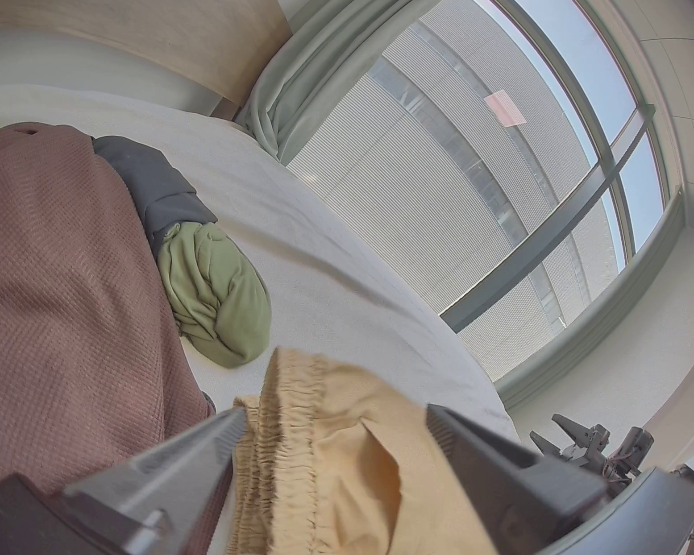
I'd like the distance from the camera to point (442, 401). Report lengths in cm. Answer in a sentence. Measured from the camera, point (442, 401) is 40.9 cm away.
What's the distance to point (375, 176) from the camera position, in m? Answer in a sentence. Point (375, 176) lies at roughly 1.083 m from the camera.
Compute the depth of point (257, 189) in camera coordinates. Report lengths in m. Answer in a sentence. In camera coordinates, point (257, 189) has a depth of 0.472 m.
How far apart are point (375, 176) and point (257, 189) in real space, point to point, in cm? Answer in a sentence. The Euclidean distance from point (375, 176) to point (257, 189) measures 75.9 cm.
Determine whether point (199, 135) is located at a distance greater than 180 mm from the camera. Yep
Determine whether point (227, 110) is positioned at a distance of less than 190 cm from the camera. Yep
